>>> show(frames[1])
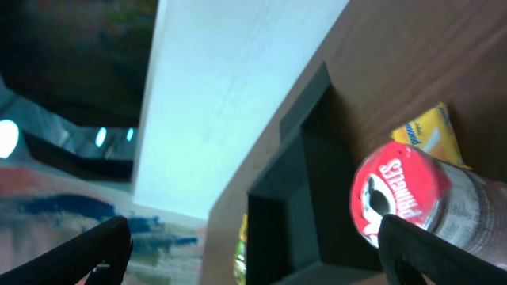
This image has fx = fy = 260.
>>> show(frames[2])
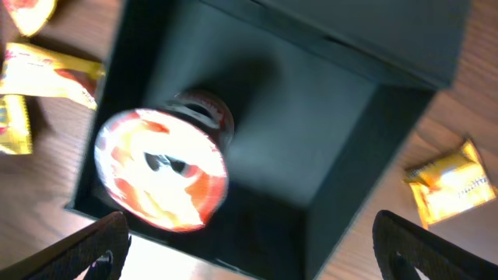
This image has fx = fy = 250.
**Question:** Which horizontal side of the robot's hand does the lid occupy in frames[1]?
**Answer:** right

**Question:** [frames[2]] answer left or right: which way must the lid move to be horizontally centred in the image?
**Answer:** right

